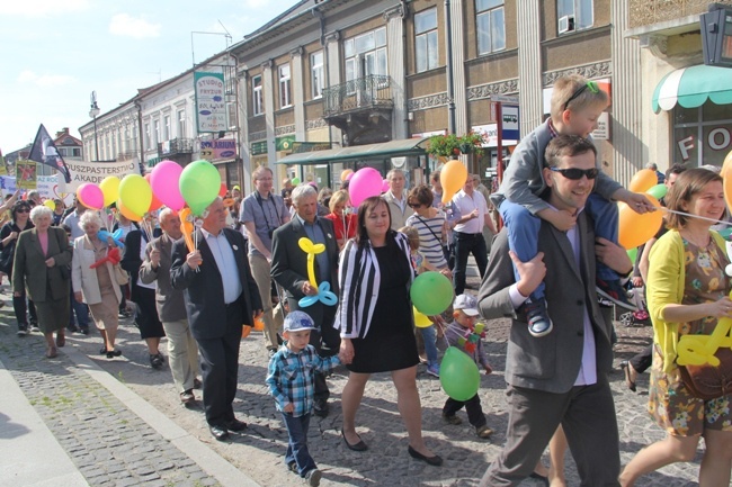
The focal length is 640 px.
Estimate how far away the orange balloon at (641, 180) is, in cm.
564.5
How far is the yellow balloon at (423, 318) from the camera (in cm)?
483.2
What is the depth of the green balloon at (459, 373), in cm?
397.5
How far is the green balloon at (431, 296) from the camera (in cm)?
407.8
